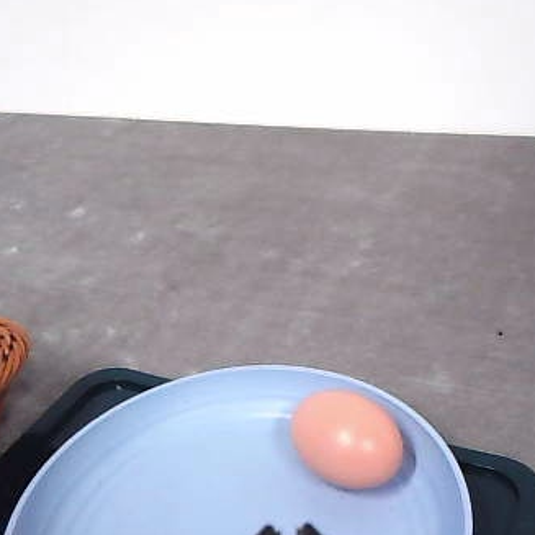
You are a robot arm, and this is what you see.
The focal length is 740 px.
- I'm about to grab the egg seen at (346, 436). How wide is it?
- ~5.1 cm
